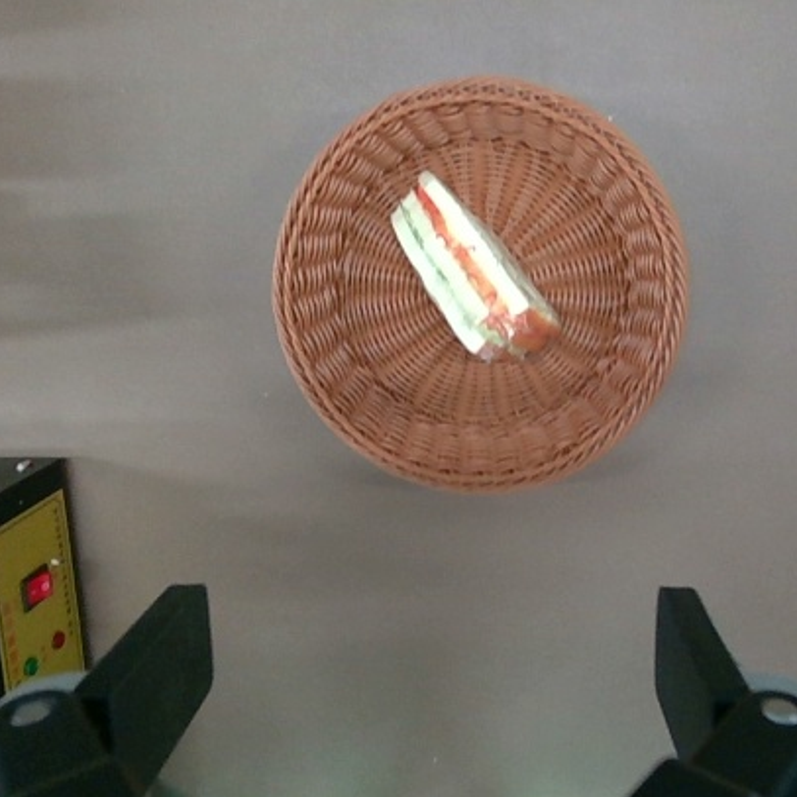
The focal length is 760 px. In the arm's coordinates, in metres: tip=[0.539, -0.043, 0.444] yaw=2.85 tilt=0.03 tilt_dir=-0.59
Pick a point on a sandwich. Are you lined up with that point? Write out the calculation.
Sandwich: at (474, 265)
Going straight down, the gripper lands at: (492, 331)
Offset right in the picture ~ -0.008 m
Offset up in the picture ~ 0.056 m
Picture right, in the arm's axes = (cos(yaw), sin(yaw)) = (cos(2.85), sin(2.85)) = (-0.958, 0.287)
Picture up, in the arm's axes = (-sin(yaw), cos(yaw)) = (-0.287, -0.958)
Move = offset right * picture right + offset up * picture up = -0.008 * (-0.958, 0.287) + 0.056 * (-0.287, -0.958) = (-0.008, -0.056) m
Goal = tip + move = (0.539, -0.043) + (-0.008, -0.056) = (0.531, -0.099) m
Length of the move = sqrt((-0.008)**2 + (-0.056)**2) = 0.057 m
Lined up (within 0.02 m)? 0.057 >= 0.02, so no
